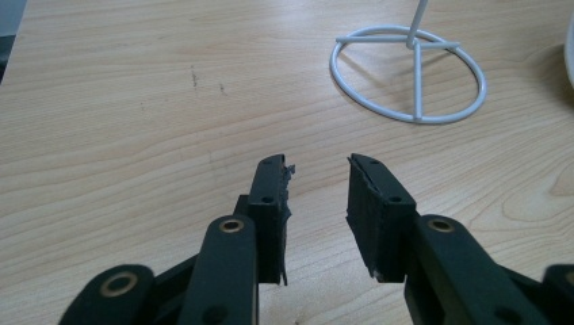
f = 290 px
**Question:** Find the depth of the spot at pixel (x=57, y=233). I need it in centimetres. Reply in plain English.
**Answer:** The spot at pixel (x=57, y=233) sits 16.7 centimetres from the camera.

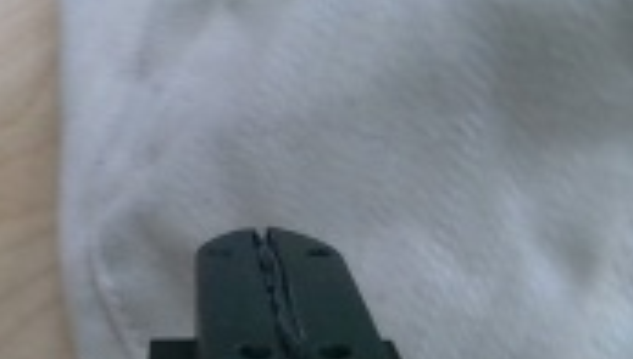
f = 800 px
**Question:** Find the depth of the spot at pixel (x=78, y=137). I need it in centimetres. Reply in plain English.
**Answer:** The spot at pixel (x=78, y=137) sits 16.1 centimetres from the camera.

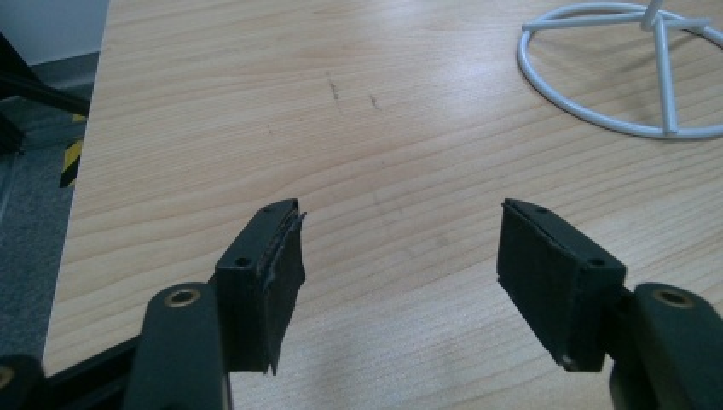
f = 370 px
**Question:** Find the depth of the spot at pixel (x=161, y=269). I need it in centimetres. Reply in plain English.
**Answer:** The spot at pixel (x=161, y=269) sits 16.4 centimetres from the camera.

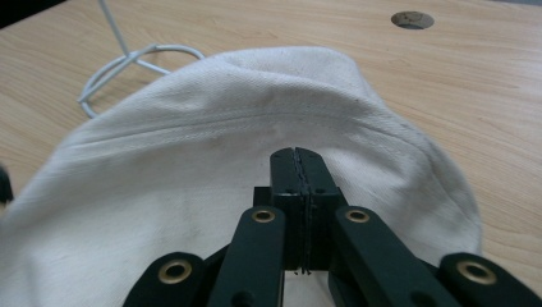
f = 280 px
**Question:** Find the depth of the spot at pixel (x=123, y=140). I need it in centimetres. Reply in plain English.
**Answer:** The spot at pixel (x=123, y=140) sits 12.9 centimetres from the camera.

